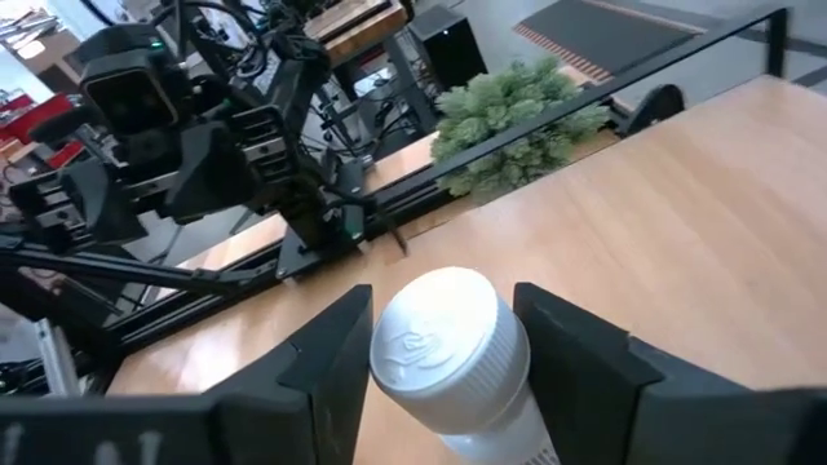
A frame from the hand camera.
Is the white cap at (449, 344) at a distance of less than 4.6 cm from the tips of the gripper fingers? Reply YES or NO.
YES.
